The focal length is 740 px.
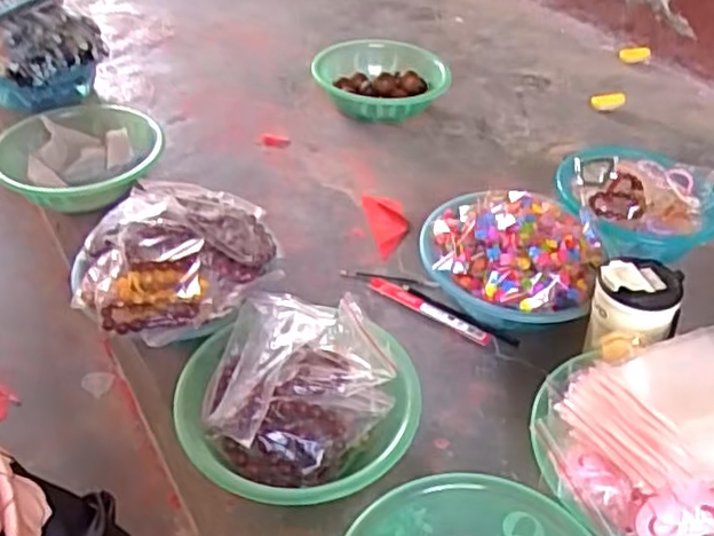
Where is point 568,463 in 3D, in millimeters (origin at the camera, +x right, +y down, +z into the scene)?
(194, 180, 675)

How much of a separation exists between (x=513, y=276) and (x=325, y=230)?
308mm

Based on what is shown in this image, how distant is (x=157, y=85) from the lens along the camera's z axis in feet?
4.754

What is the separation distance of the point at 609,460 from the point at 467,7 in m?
1.498

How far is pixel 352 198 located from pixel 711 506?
66.8cm

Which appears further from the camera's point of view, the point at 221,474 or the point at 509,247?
the point at 509,247

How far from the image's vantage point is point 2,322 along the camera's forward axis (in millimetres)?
1198

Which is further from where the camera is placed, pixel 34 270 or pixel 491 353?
pixel 34 270

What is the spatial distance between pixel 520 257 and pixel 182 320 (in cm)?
39.4

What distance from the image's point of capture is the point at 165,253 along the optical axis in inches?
33.12

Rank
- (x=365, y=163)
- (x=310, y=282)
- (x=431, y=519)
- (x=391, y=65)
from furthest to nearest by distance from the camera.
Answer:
(x=391, y=65) → (x=365, y=163) → (x=310, y=282) → (x=431, y=519)

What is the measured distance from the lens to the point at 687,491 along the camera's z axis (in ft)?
1.933

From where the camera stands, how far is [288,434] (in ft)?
2.372

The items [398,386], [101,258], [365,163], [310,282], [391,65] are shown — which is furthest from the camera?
[391,65]

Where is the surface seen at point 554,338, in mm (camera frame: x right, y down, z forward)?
(230, 82, 854)

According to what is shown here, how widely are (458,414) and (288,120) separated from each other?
2.294 ft

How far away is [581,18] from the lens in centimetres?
170.2

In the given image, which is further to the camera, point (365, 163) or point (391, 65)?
point (391, 65)

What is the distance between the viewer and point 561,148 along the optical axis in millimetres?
1261

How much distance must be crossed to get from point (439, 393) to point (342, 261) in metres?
0.258

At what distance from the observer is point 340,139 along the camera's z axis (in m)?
1.261

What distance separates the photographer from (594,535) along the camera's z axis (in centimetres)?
63.3

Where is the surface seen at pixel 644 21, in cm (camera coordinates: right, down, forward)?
(60.9, -52.2, 154.9)
